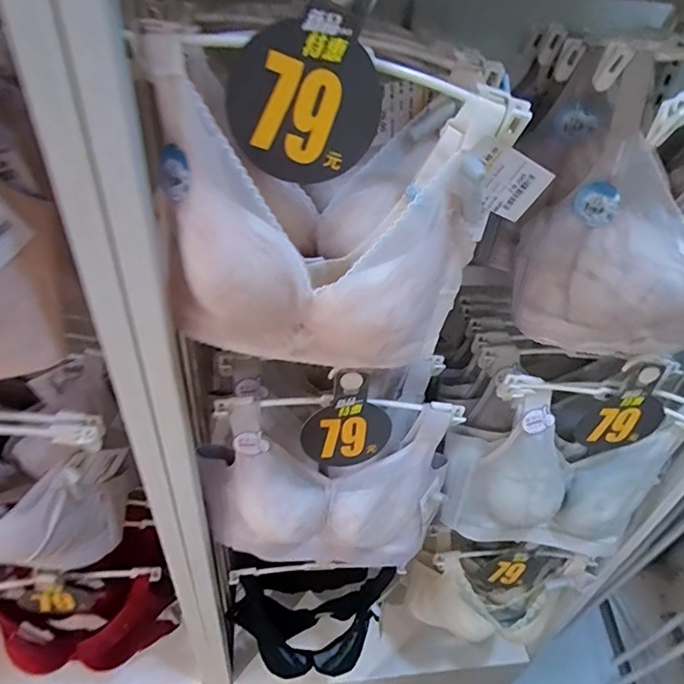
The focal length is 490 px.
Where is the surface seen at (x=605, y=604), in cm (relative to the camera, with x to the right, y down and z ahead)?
(69.3, 69.1, 128.6)

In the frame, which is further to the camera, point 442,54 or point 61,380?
point 61,380

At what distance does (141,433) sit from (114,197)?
24.7 cm

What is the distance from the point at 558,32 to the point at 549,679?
1.483m

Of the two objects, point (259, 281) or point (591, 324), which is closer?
point (259, 281)

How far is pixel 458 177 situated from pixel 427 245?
0.176 ft

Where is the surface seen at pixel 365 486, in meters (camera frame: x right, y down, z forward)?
(0.028, 0.170, 0.575)

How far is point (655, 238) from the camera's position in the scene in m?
0.406

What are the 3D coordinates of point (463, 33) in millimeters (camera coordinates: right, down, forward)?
(121, -306, 486)

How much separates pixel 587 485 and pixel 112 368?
588mm

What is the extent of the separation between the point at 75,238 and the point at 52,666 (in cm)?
74.0

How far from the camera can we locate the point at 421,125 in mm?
377

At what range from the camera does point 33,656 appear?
0.731 metres

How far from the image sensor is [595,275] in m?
0.444

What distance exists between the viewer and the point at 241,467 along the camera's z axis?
561 millimetres

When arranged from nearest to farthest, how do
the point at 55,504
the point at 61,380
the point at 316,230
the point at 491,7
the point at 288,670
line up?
the point at 316,230 < the point at 491,7 < the point at 55,504 < the point at 61,380 < the point at 288,670

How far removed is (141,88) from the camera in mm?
321

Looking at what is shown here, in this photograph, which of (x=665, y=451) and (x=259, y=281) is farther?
(x=665, y=451)

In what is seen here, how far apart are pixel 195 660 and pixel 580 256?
992 mm

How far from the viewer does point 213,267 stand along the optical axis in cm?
33.7

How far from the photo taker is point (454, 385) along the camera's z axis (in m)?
0.705

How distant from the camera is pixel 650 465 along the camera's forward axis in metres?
0.605

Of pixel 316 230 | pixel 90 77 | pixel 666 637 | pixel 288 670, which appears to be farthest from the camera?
pixel 666 637
